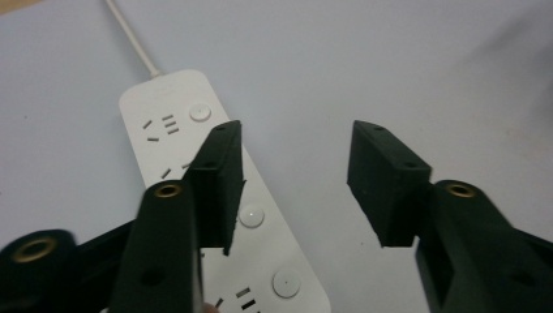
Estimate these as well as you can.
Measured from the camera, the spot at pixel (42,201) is 20.1cm away.
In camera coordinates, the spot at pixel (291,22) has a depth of 30.7cm.
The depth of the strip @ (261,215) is 17.0cm.
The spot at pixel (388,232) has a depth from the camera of 8.4cm.
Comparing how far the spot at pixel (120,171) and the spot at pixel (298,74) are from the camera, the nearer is the spot at pixel (120,171).
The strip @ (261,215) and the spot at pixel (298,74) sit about 15.4cm from each other.
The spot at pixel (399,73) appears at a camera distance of 27.6cm.
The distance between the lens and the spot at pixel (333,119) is 24.6cm.
